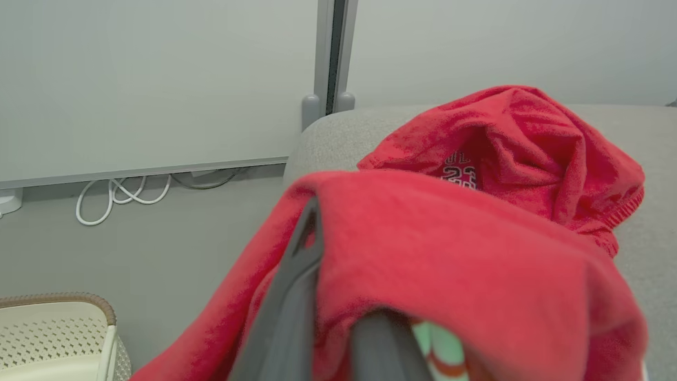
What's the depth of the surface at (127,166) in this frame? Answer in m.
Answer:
~0.719 metres
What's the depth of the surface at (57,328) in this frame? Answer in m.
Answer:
~0.453 metres
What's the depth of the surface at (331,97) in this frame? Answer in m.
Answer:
~0.741 metres
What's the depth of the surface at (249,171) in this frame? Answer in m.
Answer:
~0.883 metres
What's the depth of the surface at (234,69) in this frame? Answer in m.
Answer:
~0.637 metres
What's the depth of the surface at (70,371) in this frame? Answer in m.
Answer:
~0.489 metres
